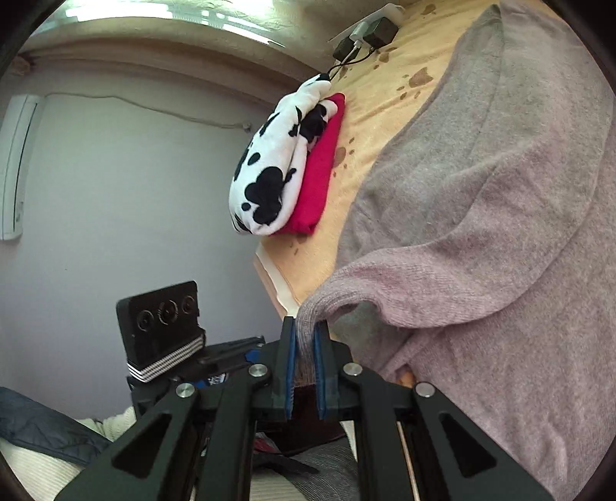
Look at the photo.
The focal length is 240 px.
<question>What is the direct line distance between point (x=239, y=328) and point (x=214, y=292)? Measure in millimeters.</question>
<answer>about 268 millimeters</answer>
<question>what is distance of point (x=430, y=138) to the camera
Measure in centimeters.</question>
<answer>about 19.5 centimeters</answer>
